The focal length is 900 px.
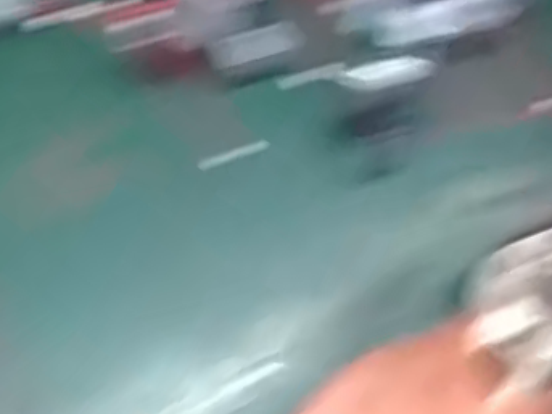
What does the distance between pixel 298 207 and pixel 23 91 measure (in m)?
0.127

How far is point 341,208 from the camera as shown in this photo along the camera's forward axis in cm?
38.1

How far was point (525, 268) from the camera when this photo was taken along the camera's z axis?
32.1 cm

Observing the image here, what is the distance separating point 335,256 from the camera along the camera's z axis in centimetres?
38.1

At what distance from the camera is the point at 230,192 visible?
1.246 feet

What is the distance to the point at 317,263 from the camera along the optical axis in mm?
381

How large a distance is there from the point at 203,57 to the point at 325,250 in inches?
3.77

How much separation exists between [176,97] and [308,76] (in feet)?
0.186

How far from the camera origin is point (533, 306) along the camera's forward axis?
1.034 feet

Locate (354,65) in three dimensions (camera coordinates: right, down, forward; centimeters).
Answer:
(3.3, -6.0, 39.0)

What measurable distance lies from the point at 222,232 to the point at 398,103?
0.091m

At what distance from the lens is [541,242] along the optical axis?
32.1 cm

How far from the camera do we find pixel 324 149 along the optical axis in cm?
38.1

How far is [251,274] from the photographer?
1.254 ft

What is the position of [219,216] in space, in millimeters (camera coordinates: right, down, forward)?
(-24, 4, 381)

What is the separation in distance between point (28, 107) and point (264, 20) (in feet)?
0.353

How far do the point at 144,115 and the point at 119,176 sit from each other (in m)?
0.028

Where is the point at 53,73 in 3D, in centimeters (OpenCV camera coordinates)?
(-9.4, -5.7, 37.5)
